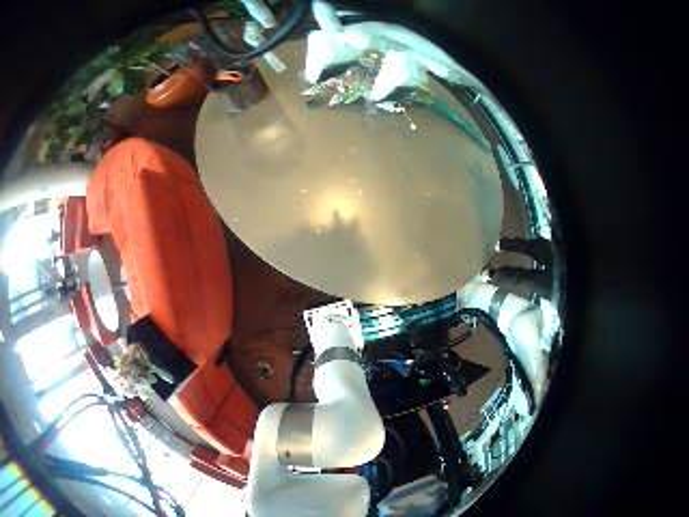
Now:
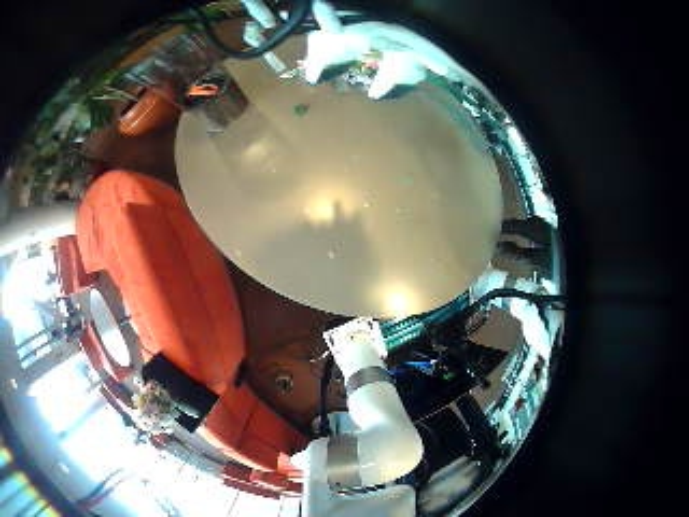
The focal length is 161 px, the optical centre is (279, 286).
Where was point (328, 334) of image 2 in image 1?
[308, 314]
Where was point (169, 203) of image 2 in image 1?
[181, 175]
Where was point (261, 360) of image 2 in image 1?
[245, 344]
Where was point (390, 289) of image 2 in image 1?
[373, 277]
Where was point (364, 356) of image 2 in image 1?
[339, 338]
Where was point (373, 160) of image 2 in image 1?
[374, 157]
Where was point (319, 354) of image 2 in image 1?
[300, 342]
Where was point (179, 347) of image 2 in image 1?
[167, 313]
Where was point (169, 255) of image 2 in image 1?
[173, 223]
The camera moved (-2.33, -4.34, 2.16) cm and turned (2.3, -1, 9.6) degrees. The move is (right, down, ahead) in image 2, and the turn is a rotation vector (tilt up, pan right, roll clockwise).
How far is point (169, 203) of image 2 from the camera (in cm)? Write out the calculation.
Match in image 1: (181, 175)
Lens distortion: too large to triangulate
Estimated depth ≈ 80.0 cm
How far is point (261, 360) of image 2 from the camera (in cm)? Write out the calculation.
Match in image 1: (245, 344)
Lens distortion: small
Corrected for the turn = (245, 344) rotated by (-2.3, 1, -9.6) degrees = (258, 356)
Shift in y = 356 − 360 = -4 px, too small to triangulate
Estimated depth ≈ 126.6 cm
